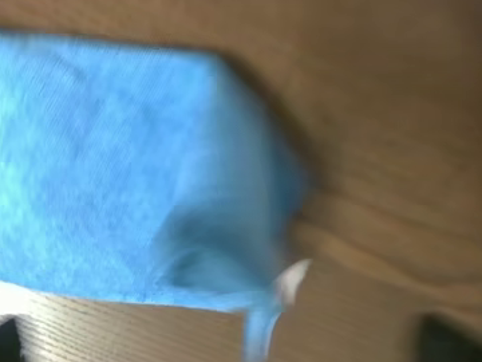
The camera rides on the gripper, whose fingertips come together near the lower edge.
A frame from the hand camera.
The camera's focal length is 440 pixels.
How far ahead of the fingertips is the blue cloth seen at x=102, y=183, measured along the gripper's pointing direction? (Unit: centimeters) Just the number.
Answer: 19
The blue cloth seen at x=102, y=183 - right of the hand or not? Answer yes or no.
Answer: No
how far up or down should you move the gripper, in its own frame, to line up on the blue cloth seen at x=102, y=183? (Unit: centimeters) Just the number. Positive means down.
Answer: 5
